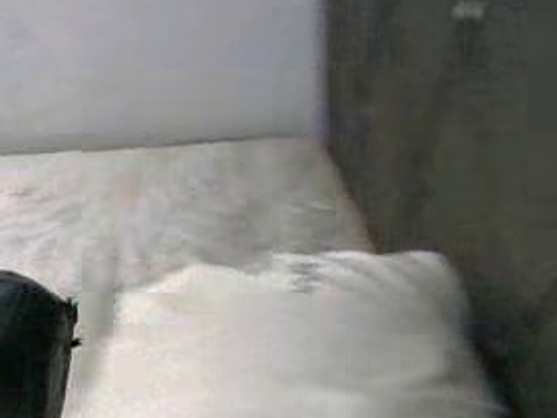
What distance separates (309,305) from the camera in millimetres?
597

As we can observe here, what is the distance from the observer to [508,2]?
0.526 m

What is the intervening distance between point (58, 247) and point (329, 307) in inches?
22.41

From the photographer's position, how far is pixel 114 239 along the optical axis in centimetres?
107.4

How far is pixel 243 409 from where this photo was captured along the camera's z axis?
0.482 meters

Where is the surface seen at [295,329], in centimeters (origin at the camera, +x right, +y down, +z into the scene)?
(1.2, 8.6, 56.6)

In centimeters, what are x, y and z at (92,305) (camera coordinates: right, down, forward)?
(-21.0, 11.1, 91.0)

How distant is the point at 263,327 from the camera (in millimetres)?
576

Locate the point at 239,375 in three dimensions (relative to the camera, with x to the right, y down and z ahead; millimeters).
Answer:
(-25, 109, 519)

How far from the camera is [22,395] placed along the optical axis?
0.082m

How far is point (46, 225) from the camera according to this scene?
1.127 meters

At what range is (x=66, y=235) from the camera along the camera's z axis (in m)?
1.095

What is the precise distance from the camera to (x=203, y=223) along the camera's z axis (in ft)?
3.634
